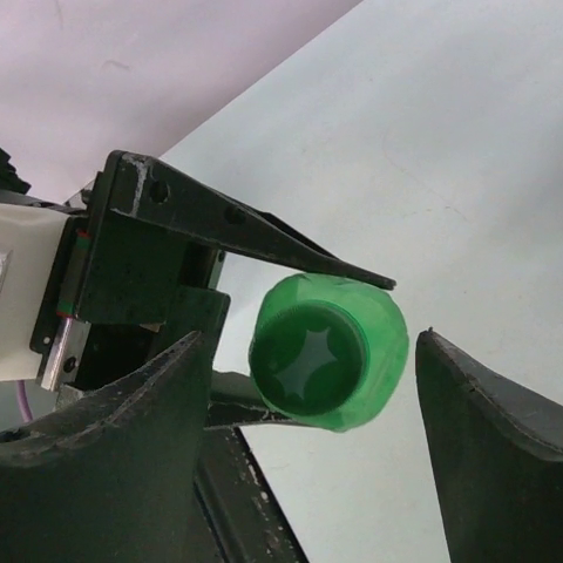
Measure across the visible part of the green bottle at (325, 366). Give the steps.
Physical size ≈ 5.2 cm
Edge pixels: (311, 425), (346, 279)
Size in pixels = √((346 - 311)² + (425 - 279)²) = 150 px
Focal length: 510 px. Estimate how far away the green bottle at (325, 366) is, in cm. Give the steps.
Distance from the camera = focal length · physical size / size in pixels = 510 · 5.2 / 150 = 17.7 cm
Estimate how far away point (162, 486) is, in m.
0.104
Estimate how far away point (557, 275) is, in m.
0.459
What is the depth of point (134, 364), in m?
0.212
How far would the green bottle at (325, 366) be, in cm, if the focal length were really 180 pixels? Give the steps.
Distance from the camera = focal length · physical size / size in pixels = 180 · 5.2 / 150 = 6.2 cm
